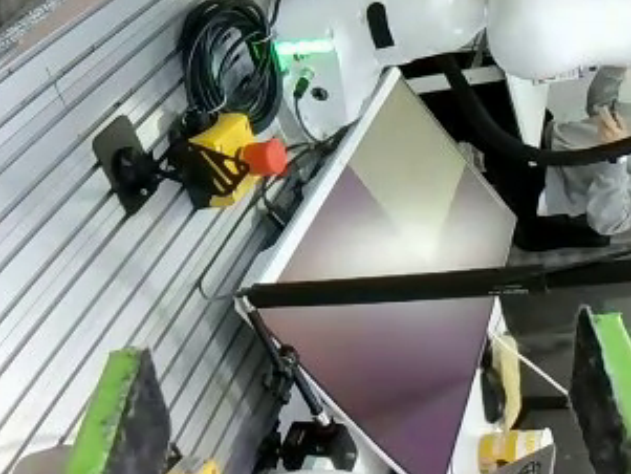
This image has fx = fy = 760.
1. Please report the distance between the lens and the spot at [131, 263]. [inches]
It's roughly 28.3 in from the lens.
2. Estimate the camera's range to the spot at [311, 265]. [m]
It's about 0.907 m away.
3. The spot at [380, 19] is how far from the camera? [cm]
Depth: 89.8 cm.
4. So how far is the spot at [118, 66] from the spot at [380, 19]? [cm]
approx 34.4 cm
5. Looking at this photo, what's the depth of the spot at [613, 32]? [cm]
I'd say 76.5 cm.
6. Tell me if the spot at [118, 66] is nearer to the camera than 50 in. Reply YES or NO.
YES.
